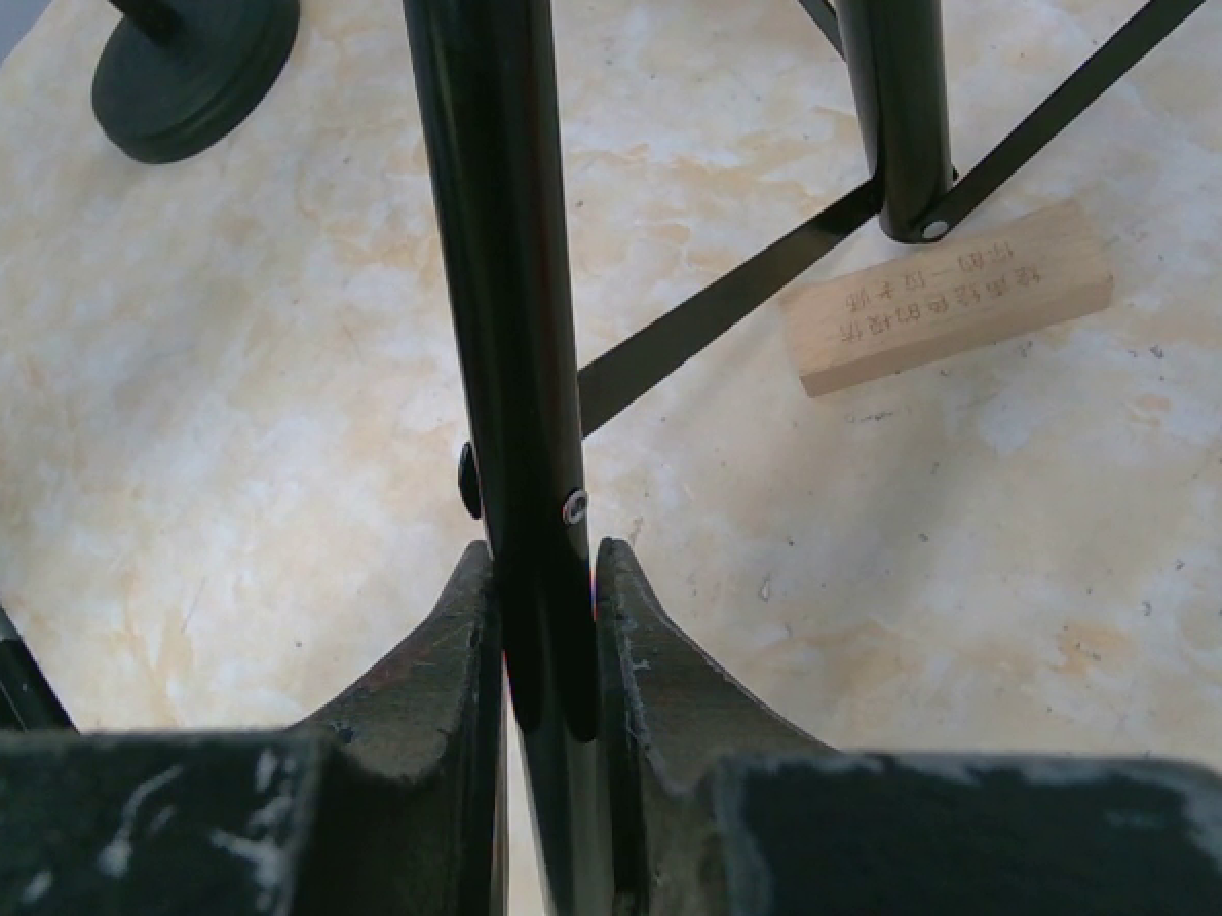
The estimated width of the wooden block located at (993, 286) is 1.0 inches.
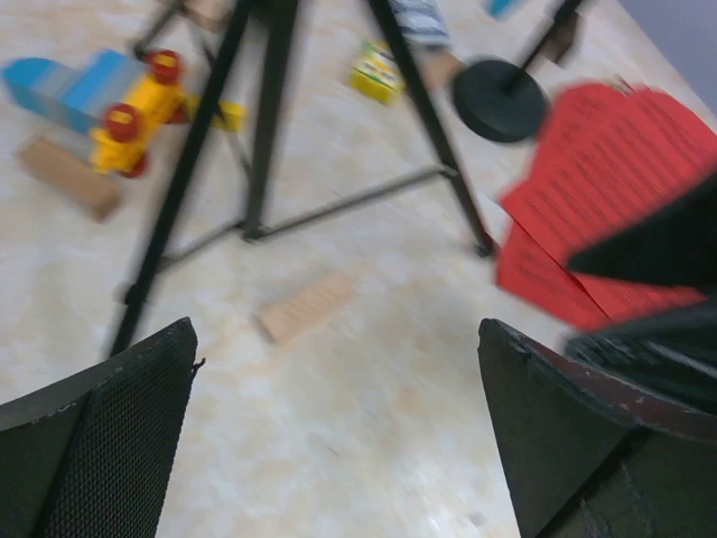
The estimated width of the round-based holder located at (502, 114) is 4.0 inches.
